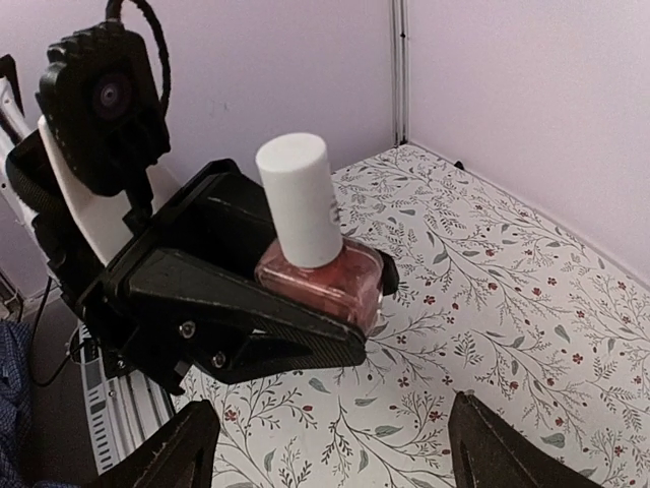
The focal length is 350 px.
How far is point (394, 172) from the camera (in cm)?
75.0
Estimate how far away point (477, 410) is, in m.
0.077
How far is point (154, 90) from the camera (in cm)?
10.0
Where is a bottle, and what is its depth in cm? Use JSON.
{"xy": [312, 264], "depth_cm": 8.8}
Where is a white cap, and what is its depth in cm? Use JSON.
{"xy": [291, 162], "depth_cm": 6.8}
